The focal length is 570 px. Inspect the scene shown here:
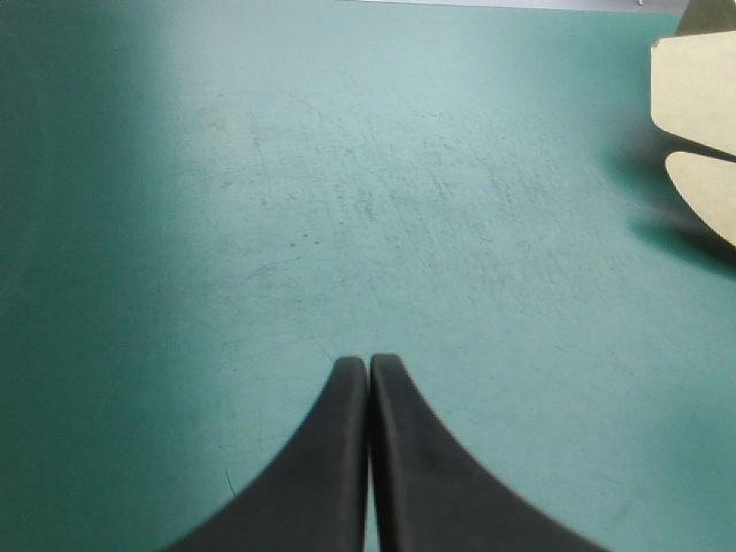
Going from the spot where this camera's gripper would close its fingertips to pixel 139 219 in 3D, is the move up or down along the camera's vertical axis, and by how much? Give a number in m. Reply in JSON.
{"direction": "up", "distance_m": 0.050}

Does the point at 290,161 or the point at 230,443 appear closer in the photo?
the point at 230,443

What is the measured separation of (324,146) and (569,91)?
29.1 cm

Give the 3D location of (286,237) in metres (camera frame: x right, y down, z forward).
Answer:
(-0.049, -0.007, 0.368)

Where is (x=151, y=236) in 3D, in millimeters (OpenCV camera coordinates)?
(-130, -7, 352)

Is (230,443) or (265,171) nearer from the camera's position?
(230,443)

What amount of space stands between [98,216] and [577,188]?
0.353 metres

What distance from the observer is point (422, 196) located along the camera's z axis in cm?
42.2

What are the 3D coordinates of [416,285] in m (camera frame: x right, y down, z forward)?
(0.033, 0.024, 0.352)

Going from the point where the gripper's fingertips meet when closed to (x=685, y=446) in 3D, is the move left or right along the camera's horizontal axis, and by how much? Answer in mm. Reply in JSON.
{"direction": "right", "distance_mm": 162}

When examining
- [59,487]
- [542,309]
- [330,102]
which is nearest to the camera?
[59,487]

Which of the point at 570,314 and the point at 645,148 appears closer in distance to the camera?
the point at 570,314

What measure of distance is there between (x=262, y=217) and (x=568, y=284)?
20.6 centimetres

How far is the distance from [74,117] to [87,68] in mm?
80

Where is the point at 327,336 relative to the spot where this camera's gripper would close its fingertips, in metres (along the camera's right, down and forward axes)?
(-0.021, 0.017, 0.193)

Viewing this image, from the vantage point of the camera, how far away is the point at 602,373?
32.1 cm

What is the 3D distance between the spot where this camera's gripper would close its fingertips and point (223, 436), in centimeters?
16.6

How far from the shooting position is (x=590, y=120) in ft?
1.797

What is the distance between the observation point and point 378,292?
1.125 feet

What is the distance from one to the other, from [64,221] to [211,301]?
4.44 inches

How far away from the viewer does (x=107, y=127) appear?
0.431 metres

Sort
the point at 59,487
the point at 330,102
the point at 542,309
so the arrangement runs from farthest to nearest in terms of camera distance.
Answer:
the point at 330,102, the point at 542,309, the point at 59,487

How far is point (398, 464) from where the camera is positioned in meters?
0.077

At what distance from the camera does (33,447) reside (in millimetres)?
248

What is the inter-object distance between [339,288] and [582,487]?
0.163 m

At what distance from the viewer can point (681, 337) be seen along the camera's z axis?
35.0 centimetres

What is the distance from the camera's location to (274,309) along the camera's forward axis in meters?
0.322
